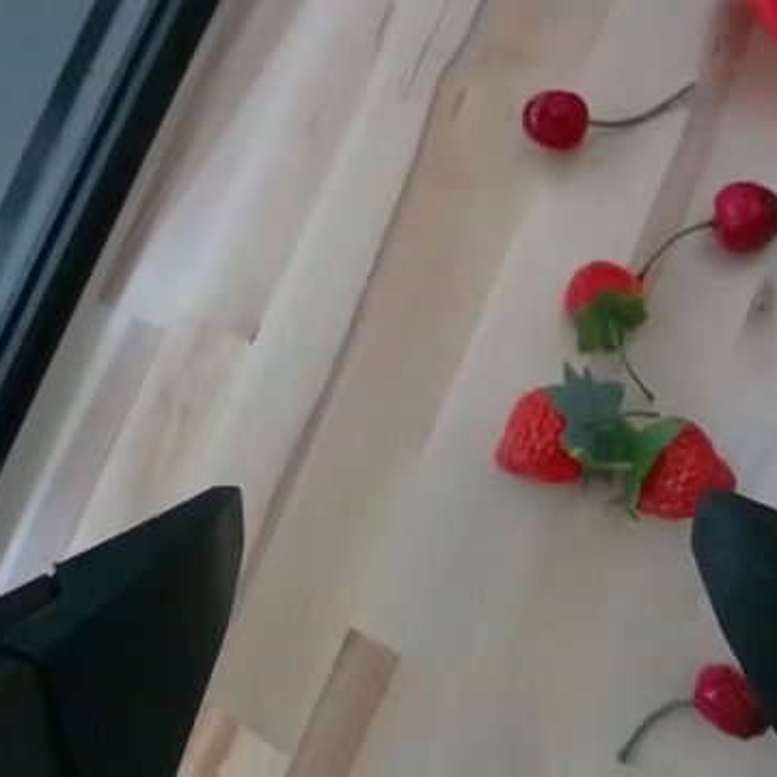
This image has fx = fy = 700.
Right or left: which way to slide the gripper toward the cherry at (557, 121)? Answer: right
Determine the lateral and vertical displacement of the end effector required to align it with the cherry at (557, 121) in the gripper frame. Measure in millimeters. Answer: right 45 and up 63
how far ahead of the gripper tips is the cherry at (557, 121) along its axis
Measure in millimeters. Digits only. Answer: 178
